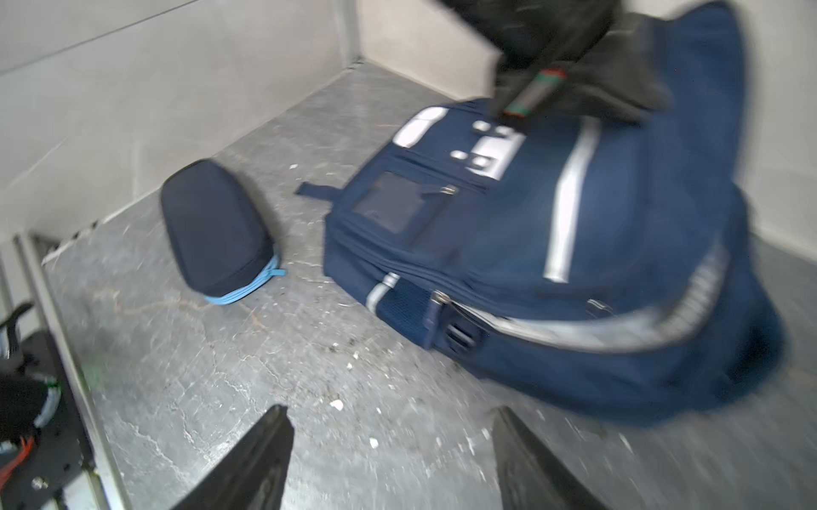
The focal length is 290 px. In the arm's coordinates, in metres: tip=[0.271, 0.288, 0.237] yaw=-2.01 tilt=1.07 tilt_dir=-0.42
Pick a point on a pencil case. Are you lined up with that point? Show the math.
Pencil case: at (216, 230)
Where the gripper would land, going straight down: (407, 451)
Offset right in the picture ~ -0.252 m
Offset up in the picture ~ 0.231 m
Picture right, in the arm's axes = (cos(yaw), sin(yaw)) = (cos(-2.01), sin(-2.01)) = (-0.425, -0.905)
Picture up, in the arm's axes = (-sin(yaw), cos(yaw)) = (0.905, -0.425)
Move = offset right * picture right + offset up * picture up = -0.252 * (-0.425, -0.905) + 0.231 * (0.905, -0.425) = (0.316, 0.130) m
Target = tip + move = (0.271, 0.288) + (0.316, 0.130) = (0.587, 0.418) m
Distance to move = sqrt(0.316**2 + 0.130**2) = 0.342 m
Lined up (within 0.02 m)? 0.342 >= 0.02, so no
